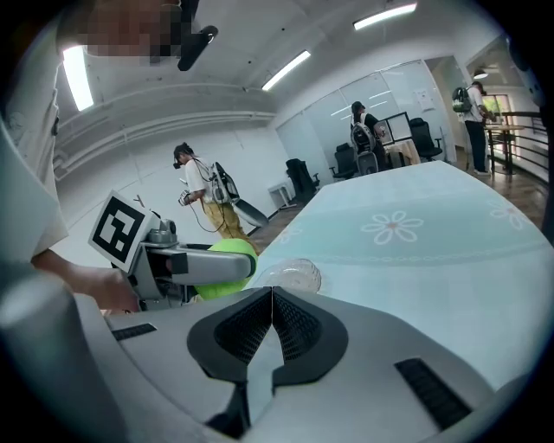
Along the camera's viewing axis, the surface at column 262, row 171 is eleven feet out.
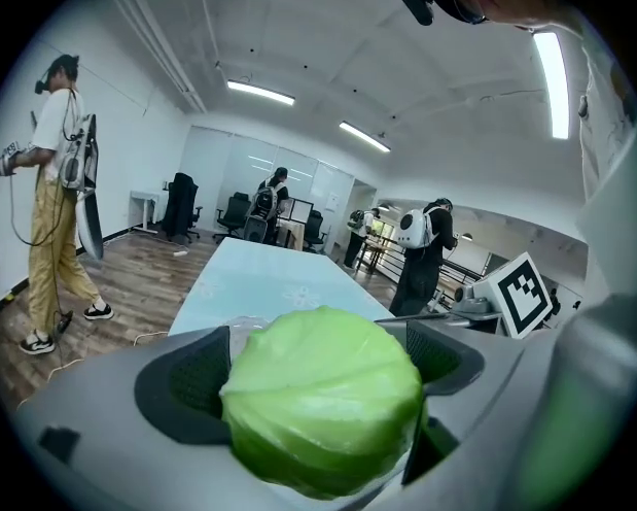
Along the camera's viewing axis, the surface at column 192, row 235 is nine feet out.
